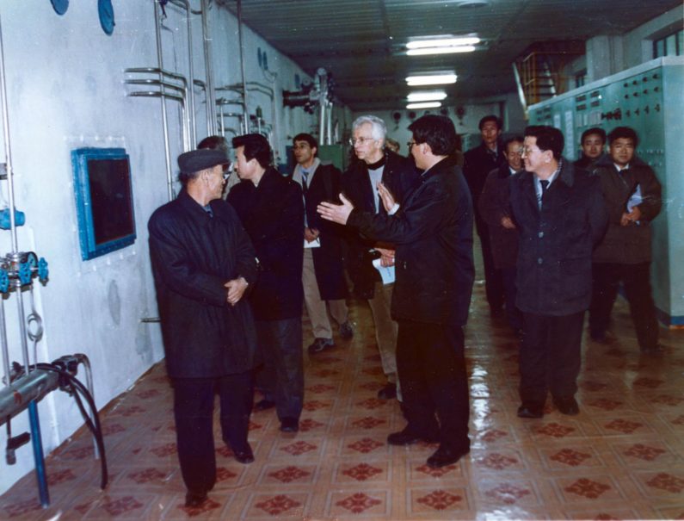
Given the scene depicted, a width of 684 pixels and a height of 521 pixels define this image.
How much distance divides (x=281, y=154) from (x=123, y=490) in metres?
7.04

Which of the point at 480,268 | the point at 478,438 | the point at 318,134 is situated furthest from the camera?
the point at 318,134

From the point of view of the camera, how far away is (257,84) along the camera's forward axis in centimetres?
744

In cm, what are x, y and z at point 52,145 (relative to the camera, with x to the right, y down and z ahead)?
(-148, -59, 371)

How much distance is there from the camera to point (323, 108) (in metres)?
10.6

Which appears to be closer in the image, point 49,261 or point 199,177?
point 199,177

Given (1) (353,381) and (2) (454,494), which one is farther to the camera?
(1) (353,381)

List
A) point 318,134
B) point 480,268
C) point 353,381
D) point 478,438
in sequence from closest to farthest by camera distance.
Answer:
1. point 478,438
2. point 353,381
3. point 480,268
4. point 318,134

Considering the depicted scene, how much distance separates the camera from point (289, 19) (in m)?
7.92

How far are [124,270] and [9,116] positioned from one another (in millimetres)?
1608

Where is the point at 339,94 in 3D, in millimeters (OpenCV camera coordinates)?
(-62, -3969, 17328)

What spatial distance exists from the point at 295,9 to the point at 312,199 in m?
3.30

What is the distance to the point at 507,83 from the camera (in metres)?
17.4

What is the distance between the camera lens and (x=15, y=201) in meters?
3.27

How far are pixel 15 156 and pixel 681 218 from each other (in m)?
4.65

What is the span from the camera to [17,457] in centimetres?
334

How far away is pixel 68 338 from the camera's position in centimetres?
384

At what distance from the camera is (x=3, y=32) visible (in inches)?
125

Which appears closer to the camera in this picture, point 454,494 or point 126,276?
point 454,494

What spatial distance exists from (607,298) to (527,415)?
1770 millimetres

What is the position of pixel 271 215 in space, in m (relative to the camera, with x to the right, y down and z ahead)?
(-0.36, -0.23, 3.70)

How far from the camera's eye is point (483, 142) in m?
6.39

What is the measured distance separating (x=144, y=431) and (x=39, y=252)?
1138 mm
